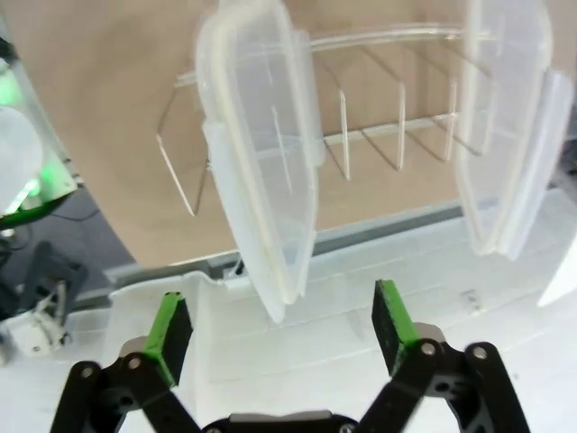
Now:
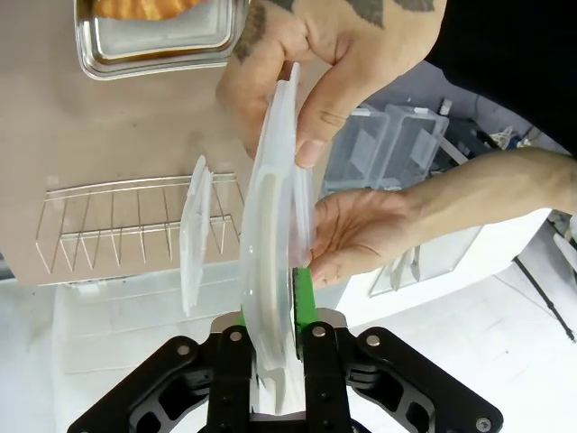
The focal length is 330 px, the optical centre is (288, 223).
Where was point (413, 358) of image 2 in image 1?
on the gripper
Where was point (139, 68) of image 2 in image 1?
out of view
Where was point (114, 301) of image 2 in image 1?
hidden
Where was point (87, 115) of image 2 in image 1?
out of view
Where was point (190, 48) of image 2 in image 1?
out of view
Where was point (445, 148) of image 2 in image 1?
out of view
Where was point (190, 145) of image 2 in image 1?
out of view
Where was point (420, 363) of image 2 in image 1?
on the gripper
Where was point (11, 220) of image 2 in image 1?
[114, 146]
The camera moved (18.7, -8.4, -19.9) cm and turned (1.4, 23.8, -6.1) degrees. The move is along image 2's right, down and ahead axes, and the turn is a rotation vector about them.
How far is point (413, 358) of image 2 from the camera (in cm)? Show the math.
In image 1: it moves with the camera, so can't triangulate
Estimated depth ≈ 9.0 cm
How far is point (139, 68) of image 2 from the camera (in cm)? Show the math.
In image 1: out of view, so can't triangulate
Estimated depth ≈ 31.2 cm
